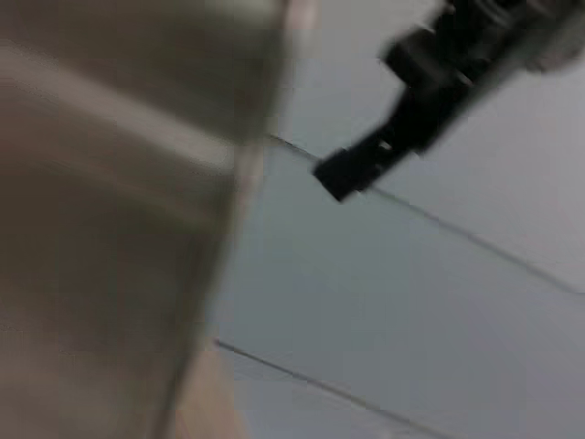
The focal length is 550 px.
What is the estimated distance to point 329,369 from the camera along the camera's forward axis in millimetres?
593

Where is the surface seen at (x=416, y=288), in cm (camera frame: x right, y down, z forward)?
(13.3, 7.7, 62.7)

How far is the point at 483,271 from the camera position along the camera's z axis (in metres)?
0.633

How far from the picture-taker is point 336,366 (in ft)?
1.950

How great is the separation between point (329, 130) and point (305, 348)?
0.818 feet

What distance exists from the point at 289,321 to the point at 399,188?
0.192 meters

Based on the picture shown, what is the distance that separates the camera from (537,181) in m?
0.625

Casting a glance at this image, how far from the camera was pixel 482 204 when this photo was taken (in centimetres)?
63.0

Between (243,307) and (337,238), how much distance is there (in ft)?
0.432

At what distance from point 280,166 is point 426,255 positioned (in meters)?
0.195

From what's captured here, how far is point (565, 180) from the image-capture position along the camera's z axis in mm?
623

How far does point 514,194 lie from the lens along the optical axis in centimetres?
62.9

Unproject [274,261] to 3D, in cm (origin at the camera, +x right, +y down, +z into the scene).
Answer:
(-2.7, 4.6, 63.0)

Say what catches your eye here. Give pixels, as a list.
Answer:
- cup (110,229)

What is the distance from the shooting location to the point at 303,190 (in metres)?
0.631
